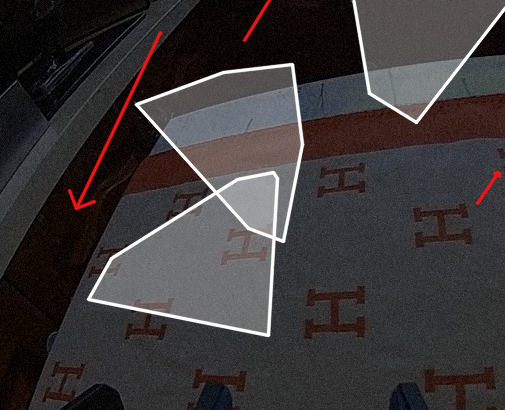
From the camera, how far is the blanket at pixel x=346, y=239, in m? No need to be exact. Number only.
0.37

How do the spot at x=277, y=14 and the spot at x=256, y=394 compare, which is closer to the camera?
spot at x=256, y=394

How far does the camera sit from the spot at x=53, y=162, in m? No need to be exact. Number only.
0.56

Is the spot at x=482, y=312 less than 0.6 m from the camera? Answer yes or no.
Yes.

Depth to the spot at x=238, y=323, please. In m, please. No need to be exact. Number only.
0.36

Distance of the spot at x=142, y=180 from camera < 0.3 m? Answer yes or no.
No.

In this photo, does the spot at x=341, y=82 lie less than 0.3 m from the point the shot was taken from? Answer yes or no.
No.

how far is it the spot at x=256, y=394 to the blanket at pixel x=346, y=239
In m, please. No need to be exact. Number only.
0.15

